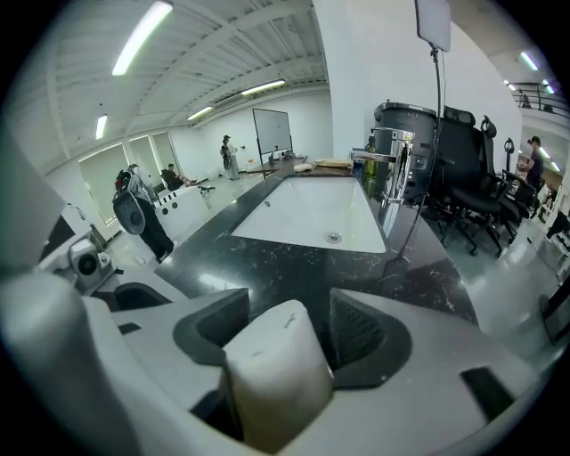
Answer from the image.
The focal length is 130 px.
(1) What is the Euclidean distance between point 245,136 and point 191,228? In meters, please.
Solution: Close to 4.236 meters.
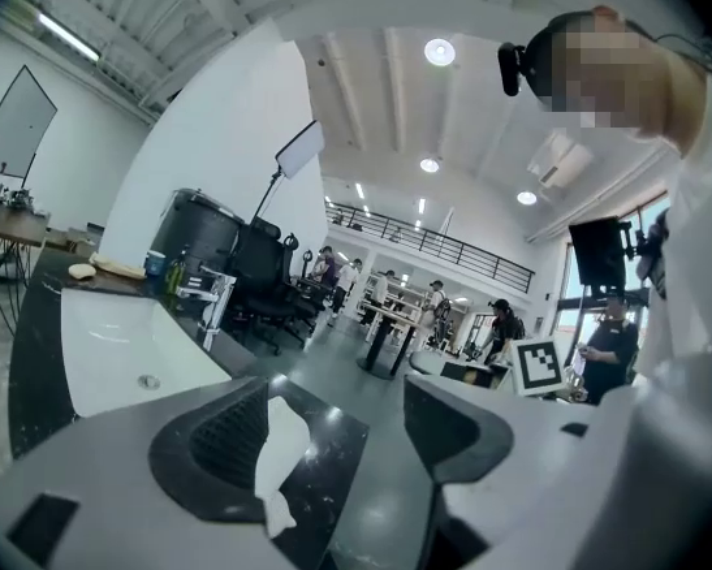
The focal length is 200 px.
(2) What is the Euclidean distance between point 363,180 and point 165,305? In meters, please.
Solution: Close to 7.458 meters.
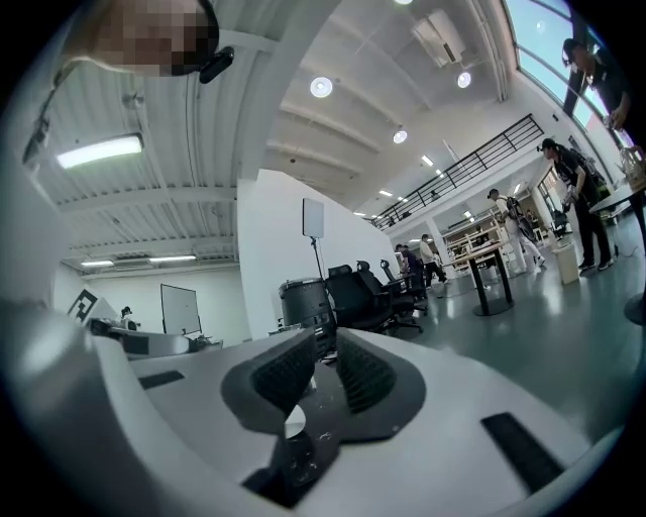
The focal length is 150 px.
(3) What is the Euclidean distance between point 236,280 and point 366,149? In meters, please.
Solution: Close to 7.284 meters.
